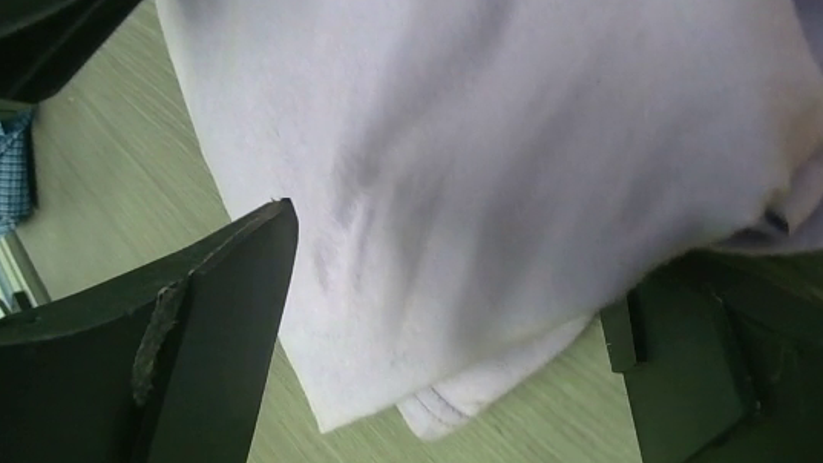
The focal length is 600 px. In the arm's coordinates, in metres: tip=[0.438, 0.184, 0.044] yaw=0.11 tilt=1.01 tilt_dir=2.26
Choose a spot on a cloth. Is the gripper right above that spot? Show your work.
Cloth: pixel (515, 26)
Where the gripper would land: (443, 220)
Error right in the image ≈ 0.024 m
Error up in the image ≈ 0.046 m
Image right, in the arm's axes = (cos(yaw), sin(yaw)) = (cos(0.11), sin(0.11)) = (0.994, 0.110)
Image up, in the arm's axes = (-sin(yaw), cos(yaw)) = (-0.110, 0.994)
Move = error right × image right + error up × image up = 0.024 × (0.994, 0.110) + 0.046 × (-0.110, 0.994) = (0.019, 0.048) m
Goal = tip + move = (0.438, 0.184) + (0.019, 0.048) = (0.457, 0.232) m
Length of the move = √(0.019² + 0.048²) = 0.052 m
Lined up (within 0.02 m)? 0.052 ≥ 0.02, so no
